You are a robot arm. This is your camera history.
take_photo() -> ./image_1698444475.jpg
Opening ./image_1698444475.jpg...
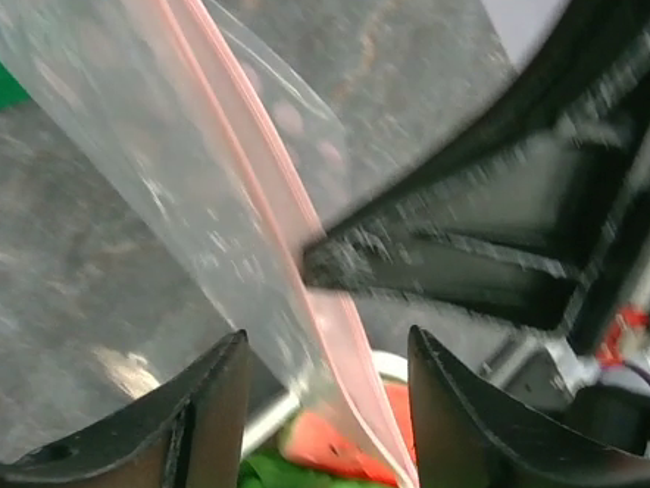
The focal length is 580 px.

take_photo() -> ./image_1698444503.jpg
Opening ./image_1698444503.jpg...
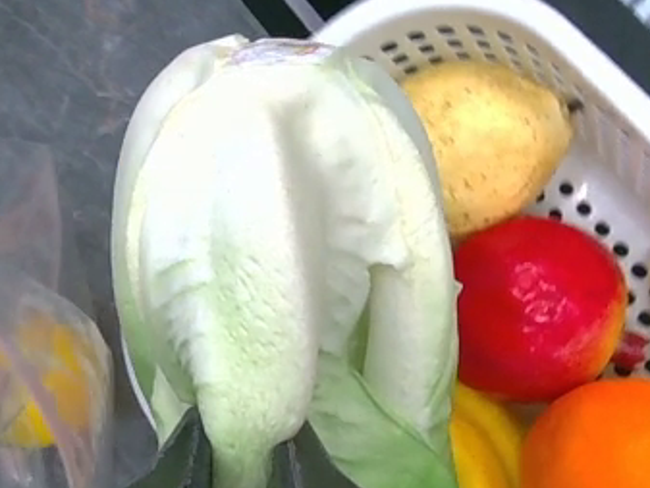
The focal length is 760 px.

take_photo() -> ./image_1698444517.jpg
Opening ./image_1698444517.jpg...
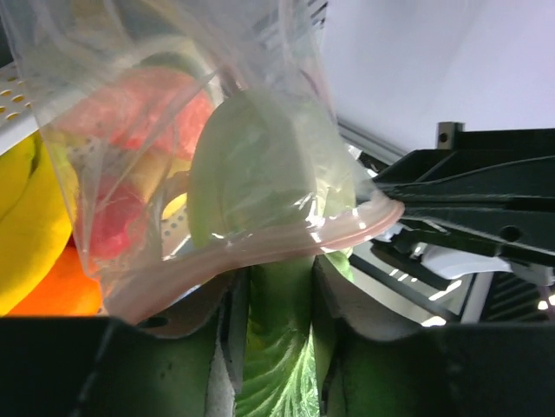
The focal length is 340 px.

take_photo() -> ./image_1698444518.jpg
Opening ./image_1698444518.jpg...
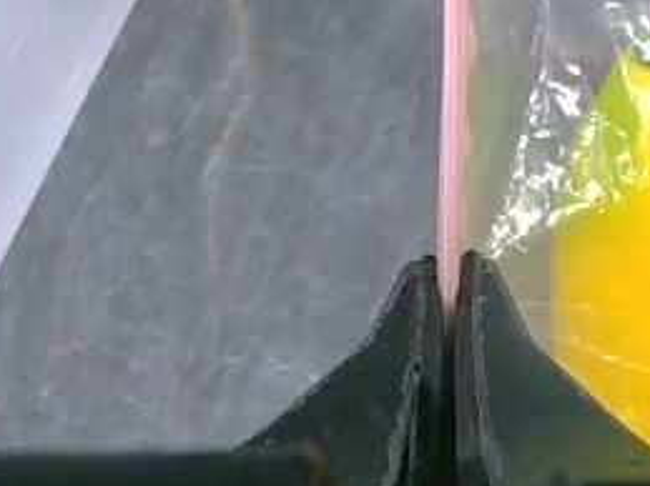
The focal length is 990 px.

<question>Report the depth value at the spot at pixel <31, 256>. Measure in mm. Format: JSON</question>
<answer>{"answer_mm": 681}</answer>
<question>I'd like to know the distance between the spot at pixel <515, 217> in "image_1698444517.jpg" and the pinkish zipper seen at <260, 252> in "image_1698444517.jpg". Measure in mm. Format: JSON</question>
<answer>{"answer_mm": 128}</answer>
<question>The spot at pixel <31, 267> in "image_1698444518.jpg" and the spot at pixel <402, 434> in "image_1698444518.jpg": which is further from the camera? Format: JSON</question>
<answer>{"answer": "spot at pixel <31, 267> in \"image_1698444518.jpg\""}</answer>
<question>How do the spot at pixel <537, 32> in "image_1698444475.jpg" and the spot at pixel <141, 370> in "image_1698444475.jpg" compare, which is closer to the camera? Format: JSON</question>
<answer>{"answer": "spot at pixel <141, 370> in \"image_1698444475.jpg\""}</answer>
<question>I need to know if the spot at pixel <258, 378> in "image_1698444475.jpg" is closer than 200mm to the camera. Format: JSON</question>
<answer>{"answer": false}</answer>
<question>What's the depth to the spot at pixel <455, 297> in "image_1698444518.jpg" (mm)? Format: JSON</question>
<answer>{"answer_mm": 128}</answer>
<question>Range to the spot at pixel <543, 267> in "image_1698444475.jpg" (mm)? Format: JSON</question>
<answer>{"answer_mm": 165}</answer>
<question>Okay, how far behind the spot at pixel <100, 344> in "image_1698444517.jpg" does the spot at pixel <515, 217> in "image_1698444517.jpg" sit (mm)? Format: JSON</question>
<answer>{"answer_mm": 125}</answer>
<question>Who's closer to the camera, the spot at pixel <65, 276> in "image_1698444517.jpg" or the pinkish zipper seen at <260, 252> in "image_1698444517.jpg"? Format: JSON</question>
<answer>{"answer": "pinkish zipper seen at <260, 252> in \"image_1698444517.jpg\""}</answer>
